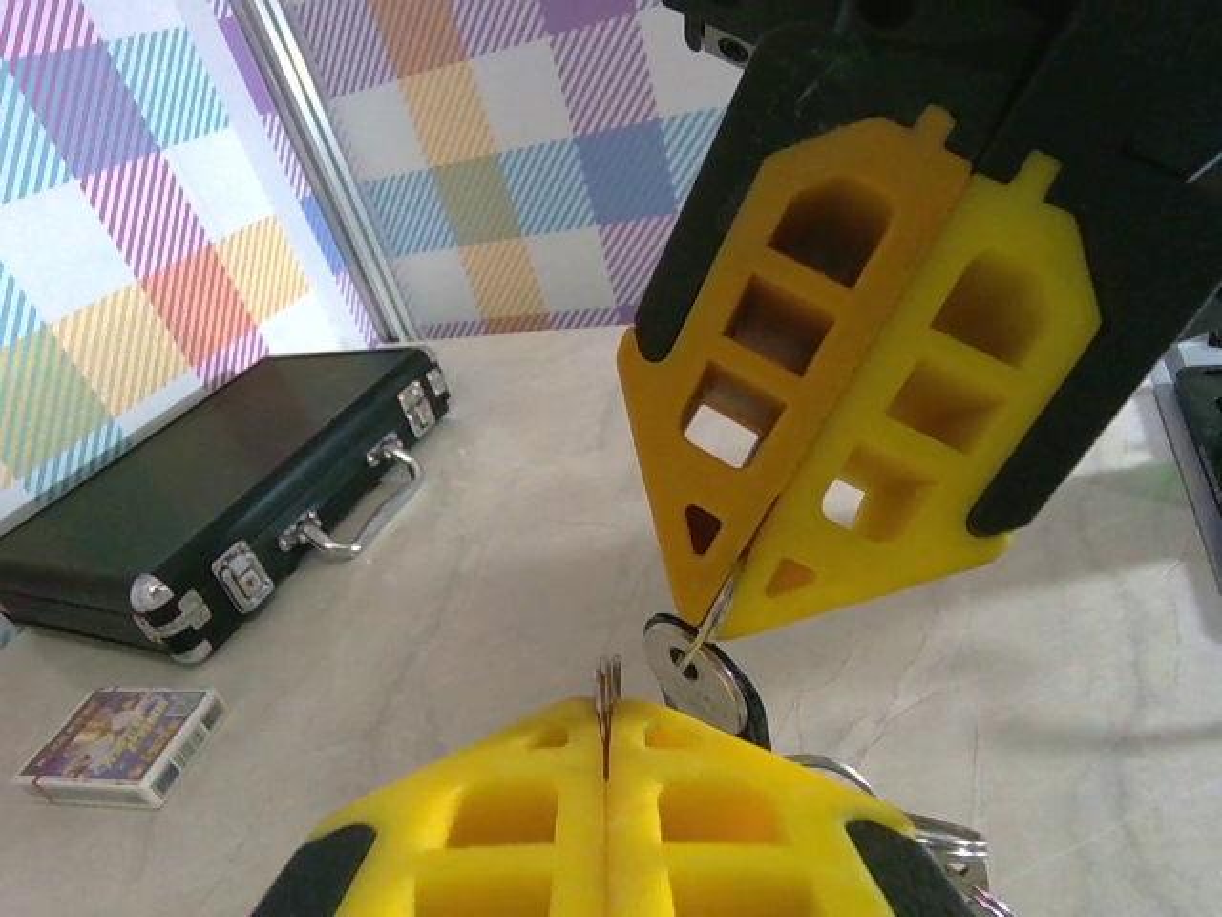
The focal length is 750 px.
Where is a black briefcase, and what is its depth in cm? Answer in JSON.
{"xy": [176, 543], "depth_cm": 43.6}
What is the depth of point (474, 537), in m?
0.484
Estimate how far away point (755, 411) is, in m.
0.097
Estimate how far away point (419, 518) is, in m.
0.522
